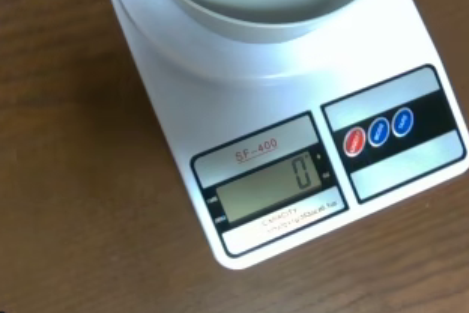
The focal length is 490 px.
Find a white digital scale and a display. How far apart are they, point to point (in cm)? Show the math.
White digital scale: at (314, 128), depth ≈ 25.3 cm
Display: at (289, 179), depth ≈ 25.0 cm
Offset across the image ≈ 3.0 cm
Depth offset = 25.3 - 25.0 = 0.3 cm
Distance = √(offset across the image² + depth offset²) = √(3.0² + 0.3²) = 3.0 cm
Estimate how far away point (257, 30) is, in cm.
19.7
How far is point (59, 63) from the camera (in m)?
0.266
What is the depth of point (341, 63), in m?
0.256
